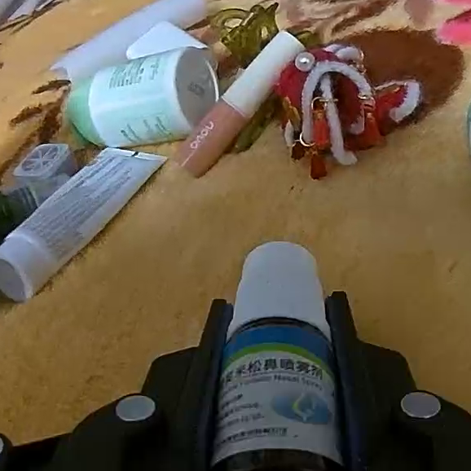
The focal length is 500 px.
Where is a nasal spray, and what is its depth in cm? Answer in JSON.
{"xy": [278, 391], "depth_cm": 8.3}
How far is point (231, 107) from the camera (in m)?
0.236
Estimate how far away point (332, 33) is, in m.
0.296
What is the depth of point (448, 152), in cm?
19.8
